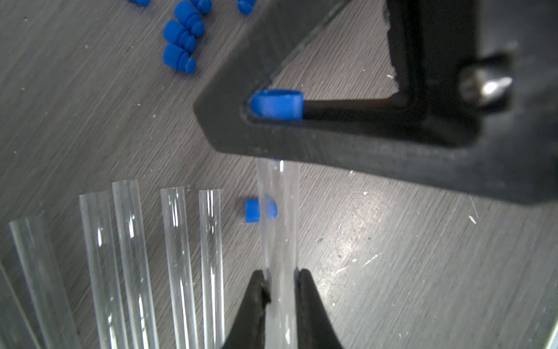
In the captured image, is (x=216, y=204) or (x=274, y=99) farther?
(x=216, y=204)

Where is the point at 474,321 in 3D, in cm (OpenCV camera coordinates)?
(16.9, 11.9, 18.9)

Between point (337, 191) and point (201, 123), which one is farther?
point (337, 191)

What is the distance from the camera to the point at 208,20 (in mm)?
165

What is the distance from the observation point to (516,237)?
196 millimetres

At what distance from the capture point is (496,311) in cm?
19.1

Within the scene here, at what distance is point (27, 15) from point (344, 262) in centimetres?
30.2

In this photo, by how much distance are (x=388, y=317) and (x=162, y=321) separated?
17.9 cm

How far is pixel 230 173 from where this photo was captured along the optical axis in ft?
0.540

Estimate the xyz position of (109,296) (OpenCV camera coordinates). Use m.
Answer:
(-0.125, 0.083, 0.153)

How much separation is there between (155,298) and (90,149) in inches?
4.56

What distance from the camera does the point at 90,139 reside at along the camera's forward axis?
0.153 metres

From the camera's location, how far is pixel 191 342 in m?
0.159

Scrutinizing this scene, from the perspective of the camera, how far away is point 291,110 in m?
0.066

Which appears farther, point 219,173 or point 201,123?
point 219,173

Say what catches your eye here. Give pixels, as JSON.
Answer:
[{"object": "test tube", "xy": [278, 227]}]

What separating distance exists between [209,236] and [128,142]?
91 millimetres

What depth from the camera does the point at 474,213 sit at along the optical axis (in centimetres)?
19.1
